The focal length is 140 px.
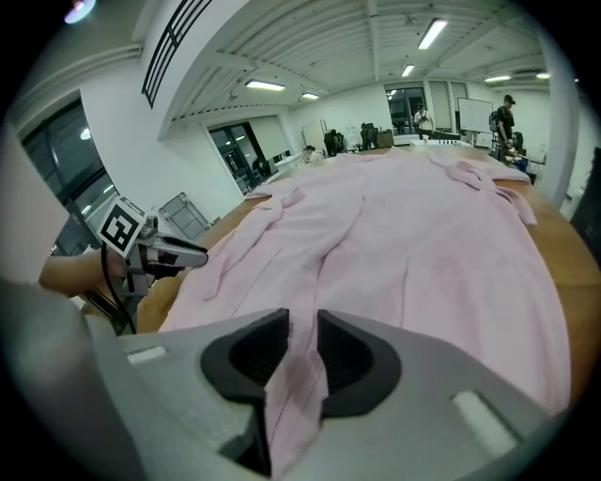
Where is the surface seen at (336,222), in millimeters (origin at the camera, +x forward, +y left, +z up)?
(215, -54, 29)

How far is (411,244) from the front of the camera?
0.134 metres

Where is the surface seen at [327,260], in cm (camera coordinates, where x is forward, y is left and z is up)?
(16.4, -3.0, -2.3)

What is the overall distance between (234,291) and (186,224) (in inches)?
126.72

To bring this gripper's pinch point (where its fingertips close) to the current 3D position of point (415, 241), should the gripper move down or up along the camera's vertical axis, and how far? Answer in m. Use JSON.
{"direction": "up", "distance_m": 0.052}

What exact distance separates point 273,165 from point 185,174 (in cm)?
324.5

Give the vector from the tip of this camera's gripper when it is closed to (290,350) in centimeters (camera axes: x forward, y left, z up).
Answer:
(-0.5, 0.2, -4.0)

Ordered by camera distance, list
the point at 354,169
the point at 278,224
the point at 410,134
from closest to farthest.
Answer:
the point at 278,224 → the point at 354,169 → the point at 410,134

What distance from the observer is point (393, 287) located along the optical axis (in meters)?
0.111

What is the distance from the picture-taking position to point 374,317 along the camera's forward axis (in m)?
0.100

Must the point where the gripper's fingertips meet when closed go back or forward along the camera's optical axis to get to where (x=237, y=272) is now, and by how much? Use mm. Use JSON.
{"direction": "forward", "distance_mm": 100}

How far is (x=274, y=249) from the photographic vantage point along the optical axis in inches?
8.50

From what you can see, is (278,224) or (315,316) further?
(278,224)

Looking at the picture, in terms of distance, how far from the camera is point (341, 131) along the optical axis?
4.885 meters

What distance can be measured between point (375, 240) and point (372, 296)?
0.243 feet

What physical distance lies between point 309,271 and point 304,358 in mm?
90

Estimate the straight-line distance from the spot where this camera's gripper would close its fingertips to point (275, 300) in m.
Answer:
0.046

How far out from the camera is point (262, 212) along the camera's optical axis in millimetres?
338

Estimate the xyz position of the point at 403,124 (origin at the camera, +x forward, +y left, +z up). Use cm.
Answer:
(392.2, -402.4, 462.1)

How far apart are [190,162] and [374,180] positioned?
3.742 m

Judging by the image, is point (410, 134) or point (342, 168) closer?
point (342, 168)

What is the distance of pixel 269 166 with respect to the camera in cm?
475.0

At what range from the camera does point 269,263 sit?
7.69 inches

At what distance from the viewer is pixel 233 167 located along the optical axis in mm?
3665

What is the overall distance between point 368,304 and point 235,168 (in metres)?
4.709

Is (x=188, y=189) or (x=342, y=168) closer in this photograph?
(x=342, y=168)

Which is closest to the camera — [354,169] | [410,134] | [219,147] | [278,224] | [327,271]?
[327,271]
